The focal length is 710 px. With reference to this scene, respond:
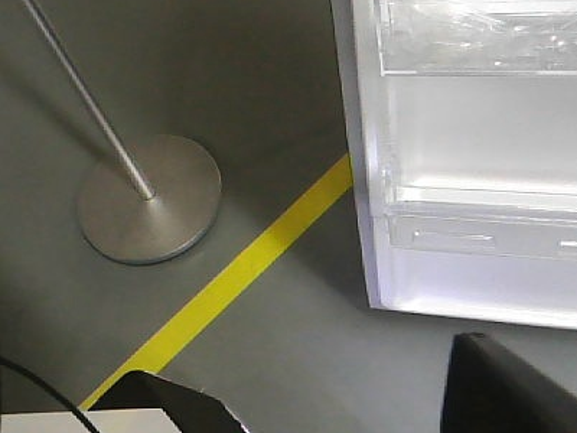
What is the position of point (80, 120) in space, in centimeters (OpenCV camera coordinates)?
(-43.3, -20.0, 147.2)

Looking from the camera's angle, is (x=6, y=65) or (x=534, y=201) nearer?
(x=534, y=201)

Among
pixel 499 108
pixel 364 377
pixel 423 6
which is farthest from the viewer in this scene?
pixel 364 377

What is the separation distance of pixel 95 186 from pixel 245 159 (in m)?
0.292

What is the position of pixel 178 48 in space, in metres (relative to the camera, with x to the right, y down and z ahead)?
(-0.235, -0.363, 1.533)

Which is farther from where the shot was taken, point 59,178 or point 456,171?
point 59,178

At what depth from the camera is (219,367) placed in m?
1.130

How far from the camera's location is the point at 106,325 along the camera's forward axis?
120.6 cm

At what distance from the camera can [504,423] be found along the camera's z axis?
103mm

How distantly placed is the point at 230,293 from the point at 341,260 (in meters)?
0.193

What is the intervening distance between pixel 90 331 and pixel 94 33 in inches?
29.45

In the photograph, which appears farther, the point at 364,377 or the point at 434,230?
the point at 364,377

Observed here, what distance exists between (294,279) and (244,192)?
20.3 centimetres

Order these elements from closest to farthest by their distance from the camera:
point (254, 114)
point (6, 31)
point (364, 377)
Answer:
1. point (364, 377)
2. point (254, 114)
3. point (6, 31)

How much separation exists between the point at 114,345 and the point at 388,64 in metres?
0.837

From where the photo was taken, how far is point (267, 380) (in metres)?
1.103

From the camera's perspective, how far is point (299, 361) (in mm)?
1107

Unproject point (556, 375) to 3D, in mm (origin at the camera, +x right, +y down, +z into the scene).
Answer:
(368, 221, 1031)

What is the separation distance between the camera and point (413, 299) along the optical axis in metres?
0.993

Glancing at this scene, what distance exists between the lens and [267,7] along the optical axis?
1535 mm

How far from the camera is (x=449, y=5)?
1.515ft

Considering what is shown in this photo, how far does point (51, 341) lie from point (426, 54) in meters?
0.935

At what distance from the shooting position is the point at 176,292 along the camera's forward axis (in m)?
1.214
